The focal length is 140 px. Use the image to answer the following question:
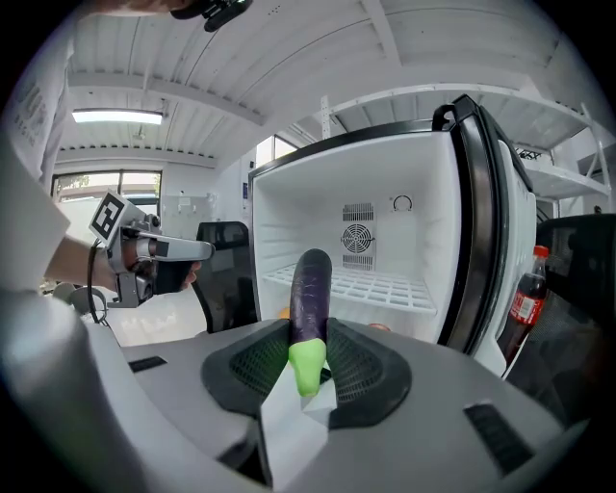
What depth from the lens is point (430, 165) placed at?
182 mm

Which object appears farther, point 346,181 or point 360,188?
point 360,188

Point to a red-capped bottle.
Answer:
(525, 294)

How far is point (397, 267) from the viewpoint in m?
0.35

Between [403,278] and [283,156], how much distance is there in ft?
1.20

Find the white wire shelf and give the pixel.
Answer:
[371,286]

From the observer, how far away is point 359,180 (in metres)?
0.31

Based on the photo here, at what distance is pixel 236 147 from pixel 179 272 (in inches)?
125.09

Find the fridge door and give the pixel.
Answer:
[482,221]

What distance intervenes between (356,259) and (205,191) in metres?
3.64

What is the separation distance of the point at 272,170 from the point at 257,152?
4645mm

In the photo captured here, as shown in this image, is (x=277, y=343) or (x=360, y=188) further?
(x=360, y=188)

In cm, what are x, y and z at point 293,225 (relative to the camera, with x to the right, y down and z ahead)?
(-4.8, -6.3, 43.5)

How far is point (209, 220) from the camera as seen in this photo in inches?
105.40

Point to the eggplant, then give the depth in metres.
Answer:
[312,284], 0.117 metres

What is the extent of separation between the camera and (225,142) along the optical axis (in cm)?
232.8

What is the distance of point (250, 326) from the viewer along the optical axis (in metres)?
0.09

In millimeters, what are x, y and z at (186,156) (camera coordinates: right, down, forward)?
(-2698, -1984, 2331)

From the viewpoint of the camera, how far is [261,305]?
35.5 cm

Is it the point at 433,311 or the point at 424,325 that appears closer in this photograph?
the point at 433,311

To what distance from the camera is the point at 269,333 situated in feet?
0.27
